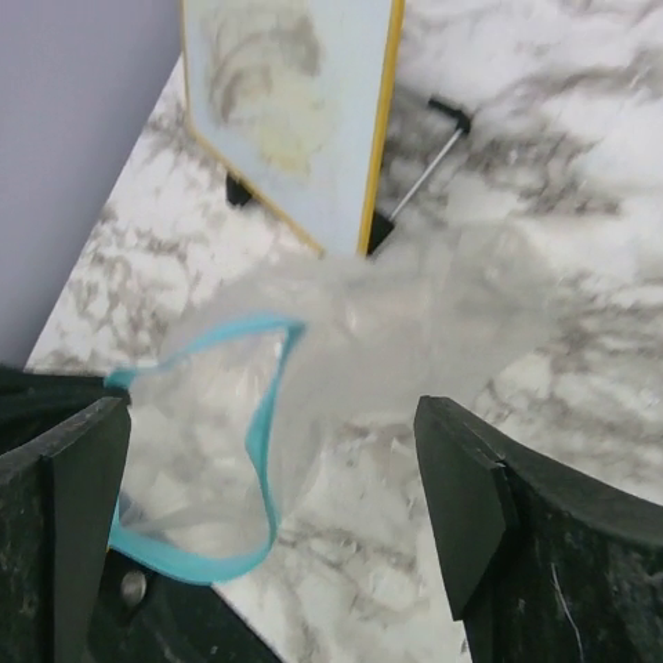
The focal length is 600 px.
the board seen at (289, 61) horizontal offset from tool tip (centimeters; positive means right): 0.3
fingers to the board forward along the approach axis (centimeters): 33.8
